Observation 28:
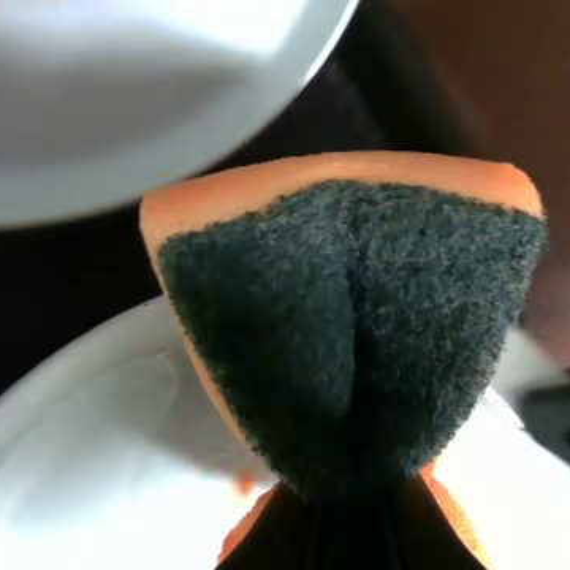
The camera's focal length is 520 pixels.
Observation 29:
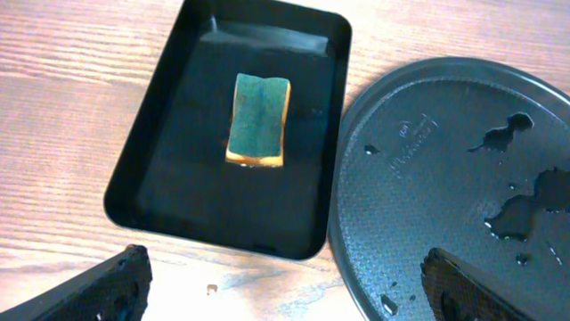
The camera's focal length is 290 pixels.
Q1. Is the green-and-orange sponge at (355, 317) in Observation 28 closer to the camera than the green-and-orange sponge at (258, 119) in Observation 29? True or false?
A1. True.

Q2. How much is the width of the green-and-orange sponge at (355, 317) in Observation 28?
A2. ~0.047 m.

